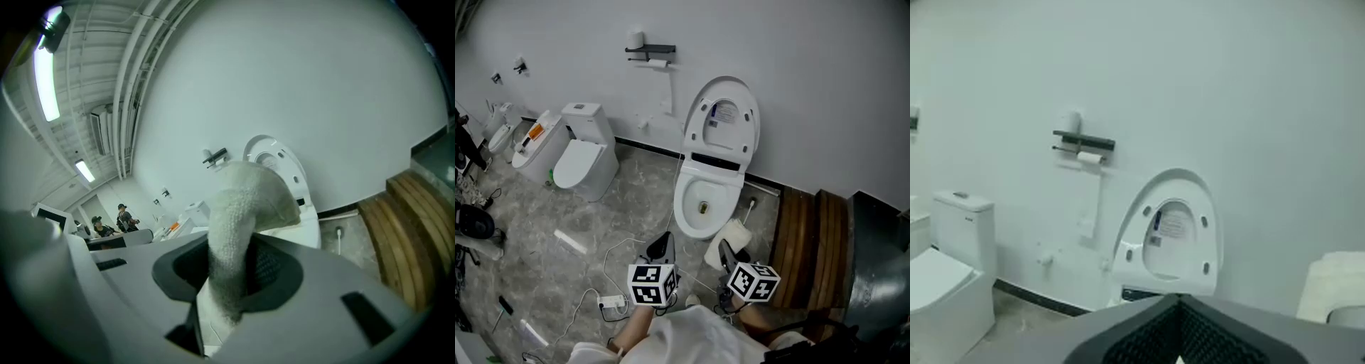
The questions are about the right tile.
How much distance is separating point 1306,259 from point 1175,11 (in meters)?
1.50

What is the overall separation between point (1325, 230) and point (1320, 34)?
111.5 centimetres

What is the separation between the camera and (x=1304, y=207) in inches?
33.54

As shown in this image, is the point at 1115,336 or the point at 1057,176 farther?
the point at 1057,176

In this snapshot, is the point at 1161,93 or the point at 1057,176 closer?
the point at 1161,93

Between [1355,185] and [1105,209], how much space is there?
138.5 cm

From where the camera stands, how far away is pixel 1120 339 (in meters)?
0.07

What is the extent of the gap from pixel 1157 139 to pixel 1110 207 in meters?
0.41

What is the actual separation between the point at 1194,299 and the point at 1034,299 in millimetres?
1501

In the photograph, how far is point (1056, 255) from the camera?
3.765ft

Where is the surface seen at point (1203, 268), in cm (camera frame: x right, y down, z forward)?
(24.2, 32.9, 72.0)

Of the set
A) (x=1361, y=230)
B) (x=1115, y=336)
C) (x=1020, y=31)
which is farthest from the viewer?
(x=1020, y=31)

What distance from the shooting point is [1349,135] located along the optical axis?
0.77 metres

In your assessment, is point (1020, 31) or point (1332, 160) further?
point (1020, 31)

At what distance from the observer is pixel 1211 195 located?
2.600 feet

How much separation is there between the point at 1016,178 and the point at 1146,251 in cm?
86.3

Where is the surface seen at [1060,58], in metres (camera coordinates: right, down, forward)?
(-0.430, -0.660, 1.050)

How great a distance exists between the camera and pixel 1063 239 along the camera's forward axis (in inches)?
44.39

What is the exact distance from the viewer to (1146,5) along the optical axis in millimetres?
936

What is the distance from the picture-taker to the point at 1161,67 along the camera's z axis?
949 mm

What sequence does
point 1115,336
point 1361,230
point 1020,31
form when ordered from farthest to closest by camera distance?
point 1020,31, point 1361,230, point 1115,336

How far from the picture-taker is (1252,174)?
901 mm

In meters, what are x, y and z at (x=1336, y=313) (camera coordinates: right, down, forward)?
(0.157, 0.107, 0.103)
